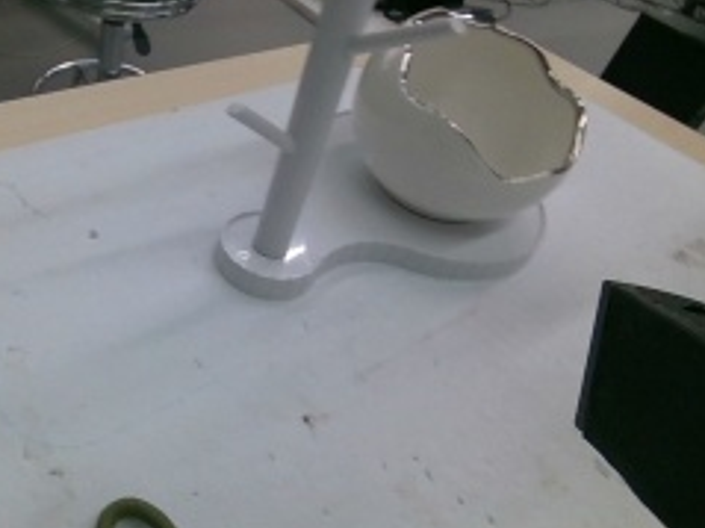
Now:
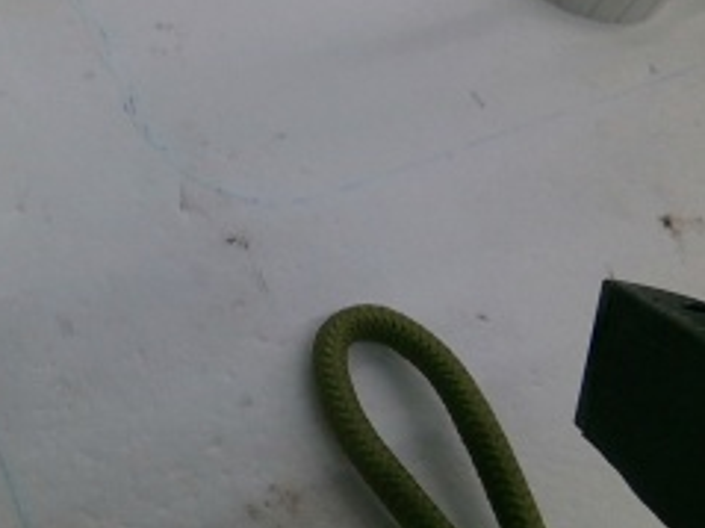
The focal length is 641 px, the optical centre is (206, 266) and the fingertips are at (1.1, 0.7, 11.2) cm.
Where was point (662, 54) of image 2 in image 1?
[311, 315]
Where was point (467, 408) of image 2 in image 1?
out of view
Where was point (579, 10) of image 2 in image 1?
[262, 295]
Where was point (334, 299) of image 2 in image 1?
[111, 497]
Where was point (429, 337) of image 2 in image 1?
[155, 510]
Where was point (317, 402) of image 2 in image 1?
out of view
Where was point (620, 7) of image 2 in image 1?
[283, 292]
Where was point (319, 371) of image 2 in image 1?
out of view
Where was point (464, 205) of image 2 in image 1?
[187, 429]
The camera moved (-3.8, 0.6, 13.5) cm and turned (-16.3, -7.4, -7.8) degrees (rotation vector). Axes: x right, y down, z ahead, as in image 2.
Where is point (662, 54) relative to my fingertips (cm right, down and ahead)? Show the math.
Match in image 1: (311, 315)
Lens distortion: small
With the camera's turn undone = (311, 315) rotated by (16.3, 7.4, 7.8) degrees = (406, 150)
Parallax in x = 406 - 662 = -256 px
Pixels from centre = 406 - 206 = 200 px
Depth = (focal length · move right - pixels from centre · move ahead) / parallax = (641 · (-3.8) - 200 · 13.5) / (-256) = (-2435.8 - 2700) / (-256) = -5135.8 / (-256) = 20.1 cm
Right of the camera ≈ 14.5 cm
Down from the camera ≈ -6.7 cm
Offset = (right, down, depth) - fingertips = (14.5, -6.7, 20.1) - (1.1, 0.7, 11.2) = (13.4, -7.4, 8.9) cm
Would closing now pinch that exact spot? no
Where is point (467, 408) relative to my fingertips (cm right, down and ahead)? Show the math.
Match in image 1: out of view, so can't triangulate
Depth ≈ 12.2 cm
Right of the camera = (x - centre x) · depth / focal length = (467 - 206) · 12.2 / 641 = 5.0 cm
Down from the camera = (y - centre y) · depth / focal length = (408 - 266) · 12.2 / 641 = 2.7 cm
Offset = (right, down, depth) - fingertips = (5.0, 2.7, 12.2) - (1.1, 0.7, 11.2) = (3.9, 2.0, 1.0) cm
Would closing now pinch that exact spot? no
